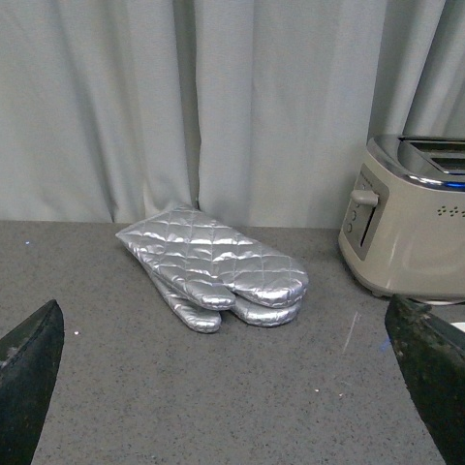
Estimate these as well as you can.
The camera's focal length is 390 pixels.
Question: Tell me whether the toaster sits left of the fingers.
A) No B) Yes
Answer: A)

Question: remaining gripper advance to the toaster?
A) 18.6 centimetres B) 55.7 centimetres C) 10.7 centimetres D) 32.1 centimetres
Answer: D)

